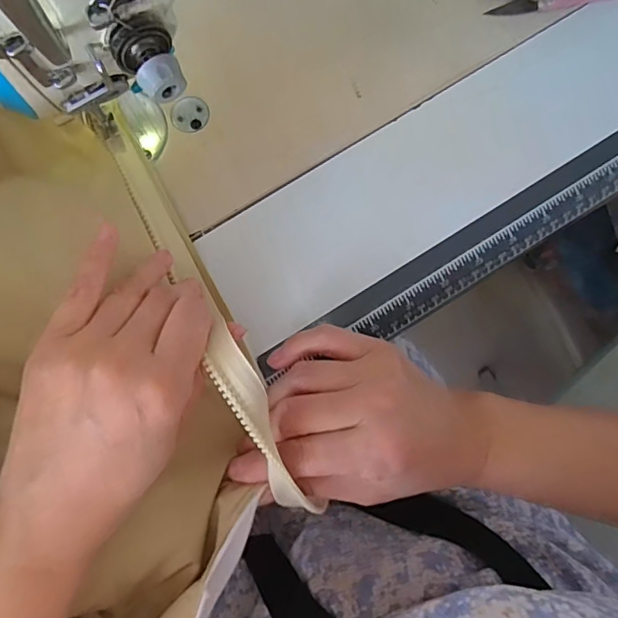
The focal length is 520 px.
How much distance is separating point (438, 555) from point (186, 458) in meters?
0.210

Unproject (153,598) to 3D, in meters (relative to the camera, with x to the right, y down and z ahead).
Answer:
(-0.082, 0.151, 0.283)

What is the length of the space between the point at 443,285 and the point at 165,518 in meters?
0.203

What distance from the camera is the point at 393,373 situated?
10.57 inches

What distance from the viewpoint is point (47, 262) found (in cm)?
26.1

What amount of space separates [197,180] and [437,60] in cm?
17.9

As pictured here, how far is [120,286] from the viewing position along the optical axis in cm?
24.3

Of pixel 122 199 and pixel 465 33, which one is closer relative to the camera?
pixel 122 199

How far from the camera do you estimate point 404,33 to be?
343 millimetres

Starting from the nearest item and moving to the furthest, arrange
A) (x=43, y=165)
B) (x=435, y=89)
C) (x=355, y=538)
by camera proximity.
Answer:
(x=43, y=165), (x=435, y=89), (x=355, y=538)

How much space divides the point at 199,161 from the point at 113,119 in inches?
2.35

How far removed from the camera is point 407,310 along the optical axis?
32.3 centimetres

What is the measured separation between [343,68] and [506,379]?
798 mm

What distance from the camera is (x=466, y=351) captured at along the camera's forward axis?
3.308 feet

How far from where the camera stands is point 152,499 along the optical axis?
10.56 inches

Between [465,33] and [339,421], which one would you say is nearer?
[339,421]

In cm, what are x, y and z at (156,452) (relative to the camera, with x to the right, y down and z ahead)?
(-6.3, 5.9, 21.8)

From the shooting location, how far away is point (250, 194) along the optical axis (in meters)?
0.326

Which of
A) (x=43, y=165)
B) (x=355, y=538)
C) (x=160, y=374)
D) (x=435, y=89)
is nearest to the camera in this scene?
(x=160, y=374)

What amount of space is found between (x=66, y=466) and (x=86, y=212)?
0.452 feet

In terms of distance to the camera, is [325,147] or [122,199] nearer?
[122,199]

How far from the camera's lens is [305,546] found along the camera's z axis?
0.435 metres

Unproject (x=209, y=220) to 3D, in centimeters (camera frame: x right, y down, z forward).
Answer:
(-6.2, -5.6, 32.0)
